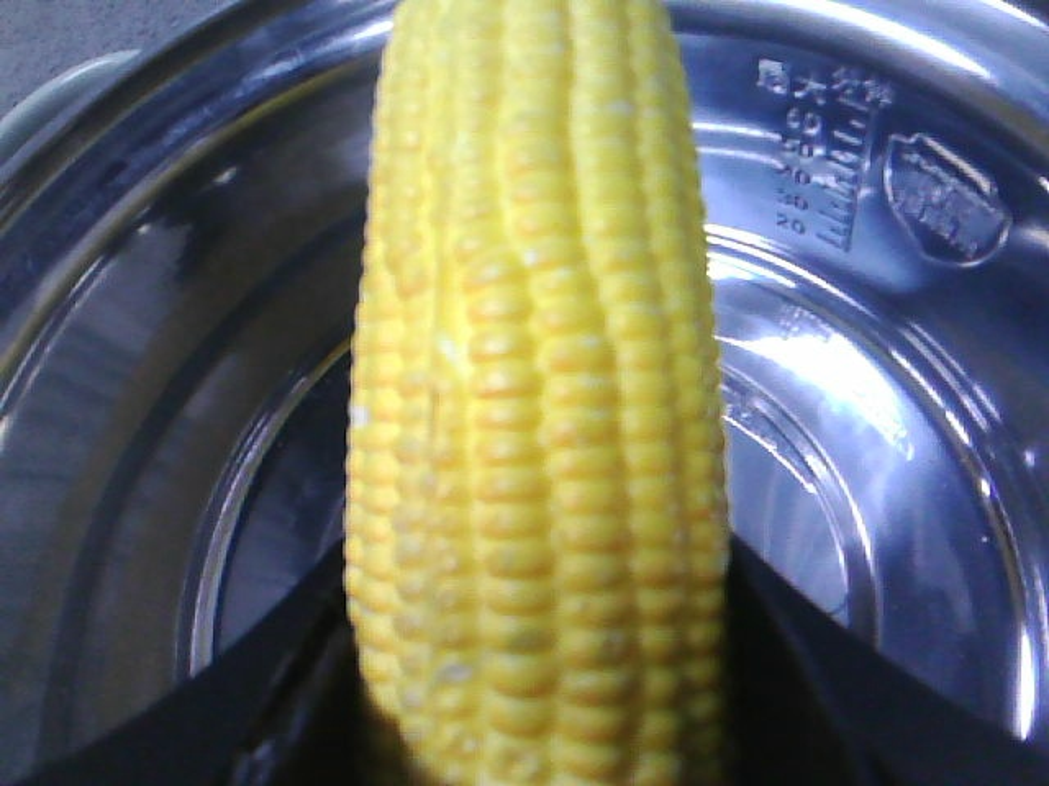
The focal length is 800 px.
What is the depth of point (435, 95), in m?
0.094
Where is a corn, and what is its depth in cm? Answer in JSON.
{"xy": [536, 531], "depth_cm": 8.3}
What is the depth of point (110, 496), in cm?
19.3
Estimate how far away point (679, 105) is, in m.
0.102
